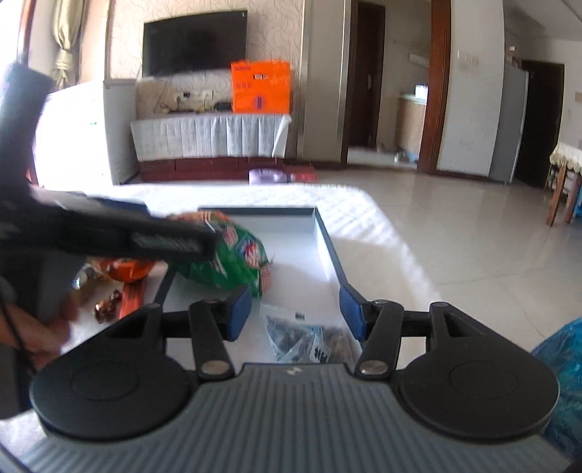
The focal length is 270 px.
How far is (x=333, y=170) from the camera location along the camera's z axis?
97.05 inches

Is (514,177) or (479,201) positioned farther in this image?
(514,177)

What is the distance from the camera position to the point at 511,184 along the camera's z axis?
2815 mm

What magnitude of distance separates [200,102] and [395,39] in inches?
112.91

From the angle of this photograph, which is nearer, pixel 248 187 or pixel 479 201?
pixel 248 187

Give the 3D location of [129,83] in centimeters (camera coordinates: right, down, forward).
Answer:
(-139.8, -117.7, 174.2)

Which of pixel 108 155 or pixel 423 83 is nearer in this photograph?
pixel 108 155

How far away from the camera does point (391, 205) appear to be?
6.000 feet

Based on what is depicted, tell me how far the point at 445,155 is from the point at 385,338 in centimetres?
301.5

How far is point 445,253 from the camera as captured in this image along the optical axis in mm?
1299

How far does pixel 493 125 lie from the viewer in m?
2.369

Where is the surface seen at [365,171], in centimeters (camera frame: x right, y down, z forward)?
(67.7, -49.0, 250.9)

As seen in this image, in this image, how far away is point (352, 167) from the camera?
259.0 cm

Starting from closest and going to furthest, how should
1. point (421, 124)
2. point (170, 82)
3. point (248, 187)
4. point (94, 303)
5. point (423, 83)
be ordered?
point (94, 303)
point (248, 187)
point (170, 82)
point (421, 124)
point (423, 83)

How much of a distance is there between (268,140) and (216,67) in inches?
33.73

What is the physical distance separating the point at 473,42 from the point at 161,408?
3.322 meters

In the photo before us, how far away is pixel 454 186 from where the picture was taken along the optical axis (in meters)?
2.393

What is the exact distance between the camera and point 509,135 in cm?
246.0

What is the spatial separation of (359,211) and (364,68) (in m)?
3.558

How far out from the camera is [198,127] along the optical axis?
179.7 centimetres

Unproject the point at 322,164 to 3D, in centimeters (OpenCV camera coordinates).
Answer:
(24.8, -53.0, 241.6)

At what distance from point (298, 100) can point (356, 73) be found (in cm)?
172.2

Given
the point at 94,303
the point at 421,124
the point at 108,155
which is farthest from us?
the point at 421,124
